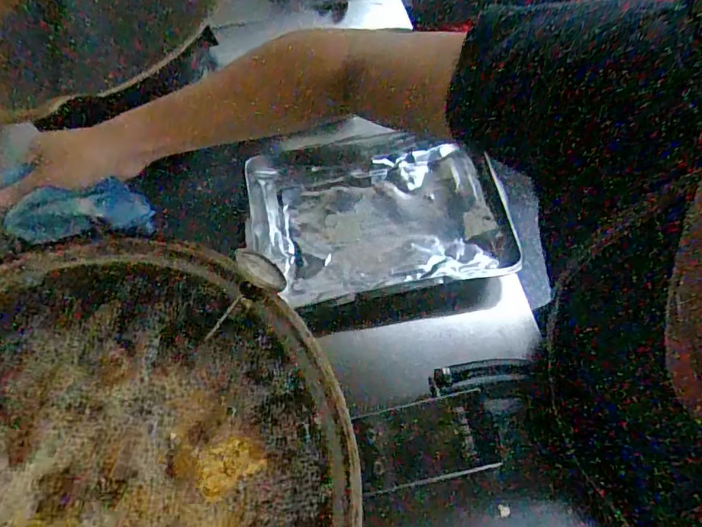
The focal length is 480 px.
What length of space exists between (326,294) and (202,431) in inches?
12.74

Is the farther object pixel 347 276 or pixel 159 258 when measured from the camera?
pixel 347 276

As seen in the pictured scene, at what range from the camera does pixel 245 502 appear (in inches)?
14.84

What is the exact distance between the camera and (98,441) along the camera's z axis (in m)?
0.400

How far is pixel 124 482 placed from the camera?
386 millimetres

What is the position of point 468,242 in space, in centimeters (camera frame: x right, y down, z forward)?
(17.4, -3.1, 71.2)

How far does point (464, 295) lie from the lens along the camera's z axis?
0.652 metres

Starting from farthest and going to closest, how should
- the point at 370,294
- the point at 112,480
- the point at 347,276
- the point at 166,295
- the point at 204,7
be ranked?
the point at 204,7 > the point at 347,276 > the point at 370,294 > the point at 166,295 > the point at 112,480

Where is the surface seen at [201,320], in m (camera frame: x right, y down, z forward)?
(-0.137, 0.052, 0.438)

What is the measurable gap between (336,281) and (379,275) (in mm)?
65

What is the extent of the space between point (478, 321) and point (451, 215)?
0.172m

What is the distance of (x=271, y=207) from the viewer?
0.758 metres

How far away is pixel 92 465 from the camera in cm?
39.3

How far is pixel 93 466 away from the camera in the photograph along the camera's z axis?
392mm

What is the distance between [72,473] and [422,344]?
439 mm

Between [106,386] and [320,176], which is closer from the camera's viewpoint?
[106,386]

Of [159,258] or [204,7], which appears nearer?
[159,258]

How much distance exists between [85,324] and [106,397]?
72 mm

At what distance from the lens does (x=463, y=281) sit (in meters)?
0.642

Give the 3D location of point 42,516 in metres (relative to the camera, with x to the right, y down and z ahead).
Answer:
(-0.243, 0.199, 0.376)

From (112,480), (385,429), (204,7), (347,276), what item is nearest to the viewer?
(112,480)

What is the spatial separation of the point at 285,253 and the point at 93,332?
13.15 inches

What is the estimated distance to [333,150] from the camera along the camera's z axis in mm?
764
